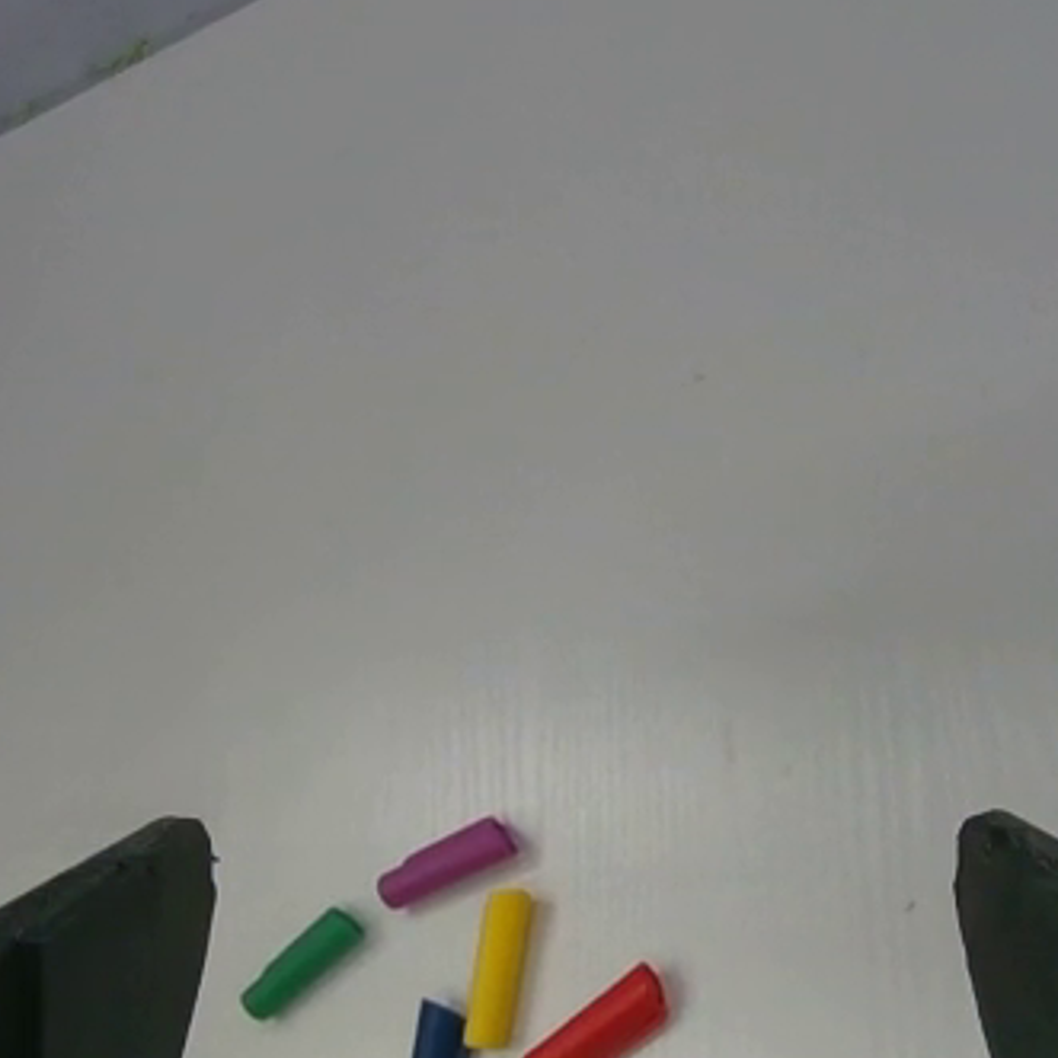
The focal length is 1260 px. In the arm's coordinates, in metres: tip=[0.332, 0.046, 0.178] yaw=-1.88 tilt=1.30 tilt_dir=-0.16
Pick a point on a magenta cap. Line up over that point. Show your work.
Magenta cap: at (487, 842)
Where the gripper would land: (929, 1006)
Gap right in the image ≈ -0.111 m
Gap up in the image ≈ 0.051 m
Image right, in the arm's axes = (cos(yaw), sin(yaw)) = (cos(-1.88), sin(-1.88)) = (-0.304, -0.953)
Image up, in the arm's axes = (-sin(yaw), cos(yaw)) = (0.953, -0.304)
Move = gap right · image right + gap up · image up = -0.111 · (-0.304, -0.953) + 0.051 · (0.953, -0.304) = (0.082, 0.090) m
Goal = tip + move = (0.332, 0.046) + (0.082, 0.090) = (0.414, 0.136) m
Distance to move = √(0.082² + 0.090²) = 0.122 m
Already lined up (within 0.02 m)? 0.122 ≥ 0.02, so no
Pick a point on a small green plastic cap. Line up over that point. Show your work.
Small green plastic cap: at (330, 938)
Where the gripper would land: (929, 1006)
Gap right in the image ≈ -0.164 m
Gap up in the image ≈ 0.030 m
Image right, in the arm's axes = (cos(yaw), sin(yaw)) = (cos(-1.88), sin(-1.88)) = (-0.304, -0.953)
Image up, in the arm's axes = (-sin(yaw), cos(yaw)) = (0.953, -0.304)
Move = gap right · image right + gap up · image up = -0.164 · (-0.304, -0.953) + 0.030 · (0.953, -0.304) = (0.078, 0.147) m
Goal = tip + move = (0.332, 0.046) + (0.078, 0.147) = (0.410, 0.193) m
Distance to move = √(0.078² + 0.147²) = 0.166 m
Already lined up (within 0.02 m)? 0.166 ≥ 0.02, so no
